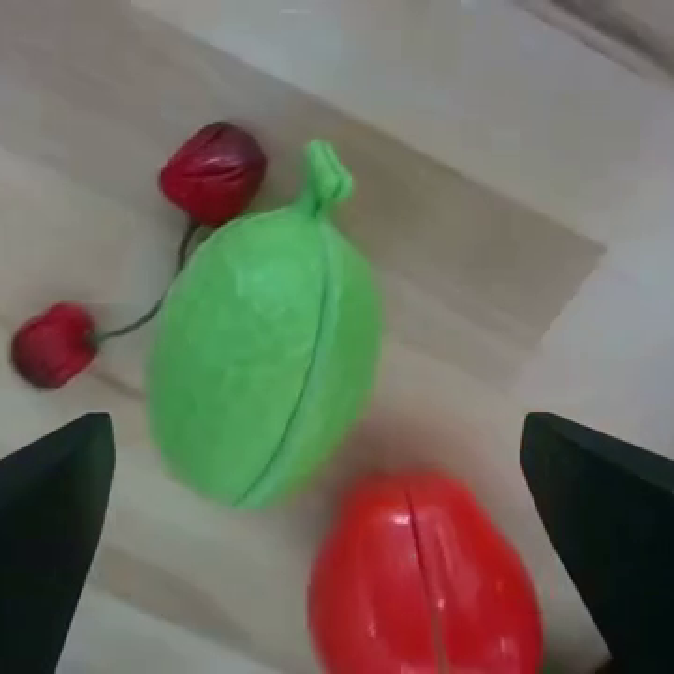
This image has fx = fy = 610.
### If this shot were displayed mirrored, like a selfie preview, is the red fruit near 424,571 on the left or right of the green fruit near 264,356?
left

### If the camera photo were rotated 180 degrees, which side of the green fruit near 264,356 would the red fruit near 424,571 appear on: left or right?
left

